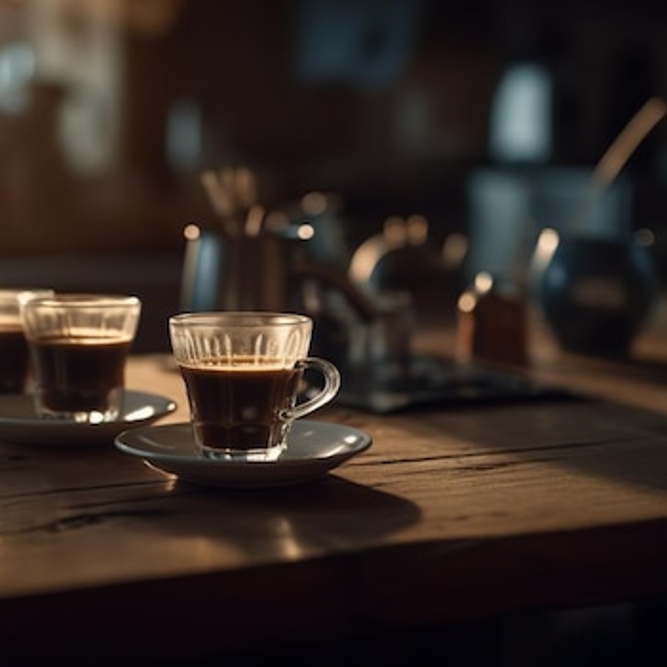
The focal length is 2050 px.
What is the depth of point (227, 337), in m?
0.985
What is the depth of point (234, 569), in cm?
83.0
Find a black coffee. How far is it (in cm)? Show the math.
Pixel: (240, 403)
Edge pixels: (192, 407), (293, 400)
Size in pixels = √((293 - 192)² + (407 - 400)²) = 101 px
Real size ≈ 4.9 cm
Distance from the camera = focal length · real size / size in pixels = 2050 · 4.9 / 101 = 99.5 cm
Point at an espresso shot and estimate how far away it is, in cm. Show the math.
Pixel: (80, 354)
Edge pixels: (76, 420), (84, 295)
Size in pixels = √((84 - 76)² + (420 - 295)²) = 125 px
Real size ≈ 6.6 cm
Distance from the camera = focal length · real size / size in pixels = 2050 · 6.6 / 125 = 108.2 cm
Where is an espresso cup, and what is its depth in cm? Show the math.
Pixel: (247, 379)
Edge pixels: (200, 314), (285, 445)
Size in pixels = √((285 - 200)² + (445 - 314)²) = 156 px
Real size ≈ 7.5 cm
Distance from the camera = focal length · real size / size in pixels = 2050 · 7.5 / 156 = 98.6 cm
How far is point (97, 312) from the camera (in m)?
1.084
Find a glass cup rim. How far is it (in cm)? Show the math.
Pixel: (238, 318)
Edge pixels: (168, 320), (310, 318)
Size in pixels = √((310 - 168)² + (320 - 318)²) = 142 px
Real size ≈ 6.9 cm
Distance from the camera = focal length · real size / size in pixels = 2050 · 6.9 / 142 = 99.6 cm
